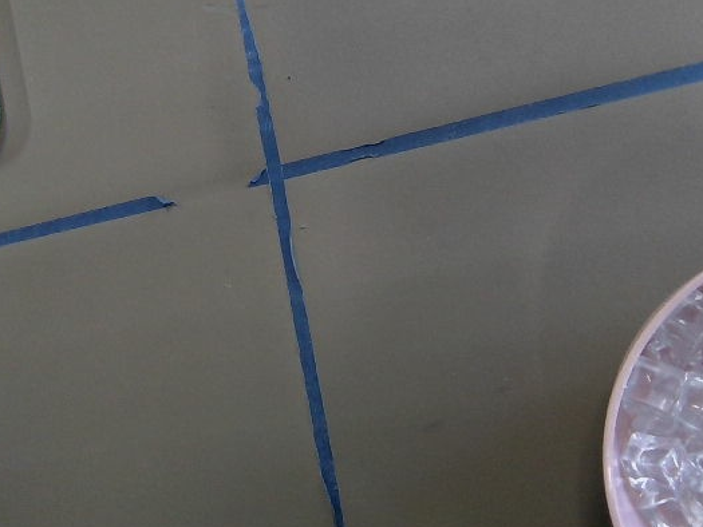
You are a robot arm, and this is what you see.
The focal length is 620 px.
Question: How far does the point at (206, 217) sit from the point at (664, 217)? In inches, please.
Answer: 10.8

Question: What is the distance between the point at (319, 312) and the point at (347, 439), measured point to point? In inches, please.
Answer: 3.2

Question: How far is the point at (694, 467) located from the point at (684, 265)? In inches, please.
Answer: 4.2

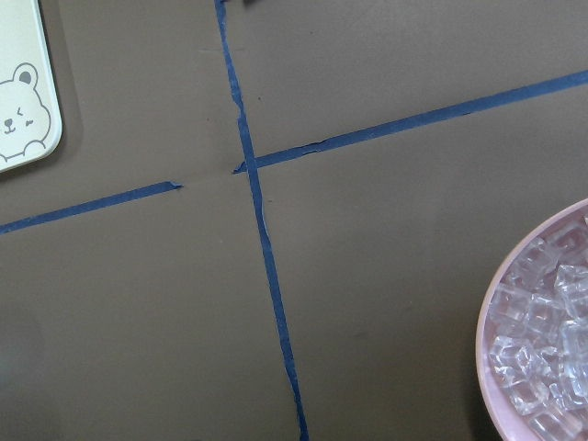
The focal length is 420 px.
Question: How far does the point at (103, 232) sit from the point at (305, 275)? In inches, please.
Answer: 8.6

Question: What is the distance between the point at (305, 397) and the point at (294, 231), measured point to point? In inches, please.
Answer: 6.0

Question: How far is the point at (155, 299) located from the point at (50, 358)? In inches, please.
Answer: 5.9

